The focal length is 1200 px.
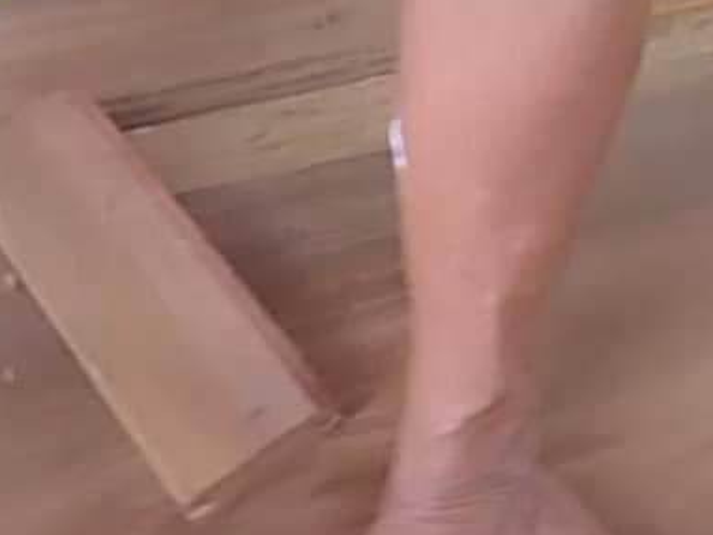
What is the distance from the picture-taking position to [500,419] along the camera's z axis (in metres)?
0.455

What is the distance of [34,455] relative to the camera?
55.7cm

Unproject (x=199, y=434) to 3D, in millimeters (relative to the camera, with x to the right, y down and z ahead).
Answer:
(-67, 72, 517)

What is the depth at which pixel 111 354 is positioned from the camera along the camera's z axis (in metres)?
0.537

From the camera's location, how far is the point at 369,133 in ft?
2.090

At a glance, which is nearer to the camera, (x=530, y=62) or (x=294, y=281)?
(x=530, y=62)

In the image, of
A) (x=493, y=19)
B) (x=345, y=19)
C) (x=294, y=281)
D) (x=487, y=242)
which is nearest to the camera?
(x=493, y=19)

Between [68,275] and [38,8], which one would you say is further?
[38,8]

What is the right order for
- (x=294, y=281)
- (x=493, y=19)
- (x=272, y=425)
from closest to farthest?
1. (x=493, y=19)
2. (x=272, y=425)
3. (x=294, y=281)

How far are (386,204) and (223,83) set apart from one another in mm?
123

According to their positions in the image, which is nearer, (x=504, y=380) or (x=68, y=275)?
(x=504, y=380)

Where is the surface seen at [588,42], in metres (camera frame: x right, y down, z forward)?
(0.074, -0.072, 0.379)

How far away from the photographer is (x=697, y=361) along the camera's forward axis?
1.881 feet

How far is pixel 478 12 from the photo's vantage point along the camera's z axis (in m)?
0.380

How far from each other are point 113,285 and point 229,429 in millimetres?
91

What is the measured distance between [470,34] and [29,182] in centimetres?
28.1

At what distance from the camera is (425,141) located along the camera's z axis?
41.6 cm

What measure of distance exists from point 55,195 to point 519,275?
257 millimetres

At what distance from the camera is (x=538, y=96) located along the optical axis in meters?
0.390

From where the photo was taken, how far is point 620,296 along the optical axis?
1.956 feet

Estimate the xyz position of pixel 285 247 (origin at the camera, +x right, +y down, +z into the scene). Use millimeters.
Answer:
(-36, -10, 601)

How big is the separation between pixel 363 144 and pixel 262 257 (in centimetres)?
8.7

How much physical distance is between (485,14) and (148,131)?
1.003ft
